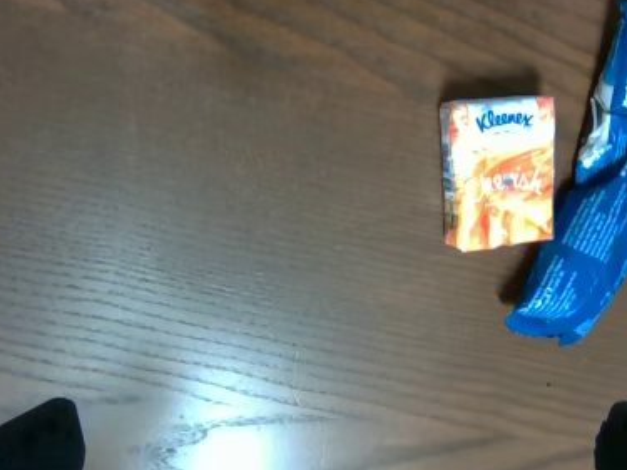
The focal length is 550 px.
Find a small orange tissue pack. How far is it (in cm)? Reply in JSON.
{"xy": [497, 131], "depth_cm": 26.1}
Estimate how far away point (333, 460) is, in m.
0.318
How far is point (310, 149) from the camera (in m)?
0.274
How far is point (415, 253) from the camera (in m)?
0.298
